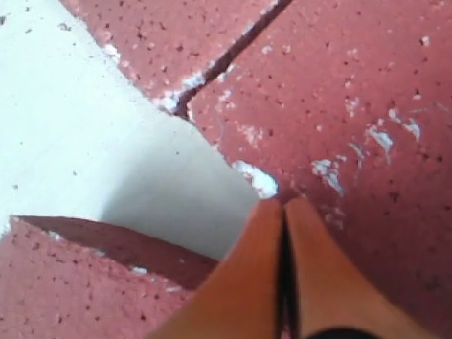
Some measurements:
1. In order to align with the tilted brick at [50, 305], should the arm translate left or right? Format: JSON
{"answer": "left"}
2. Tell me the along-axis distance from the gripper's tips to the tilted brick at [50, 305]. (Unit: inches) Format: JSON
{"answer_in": 0.4}
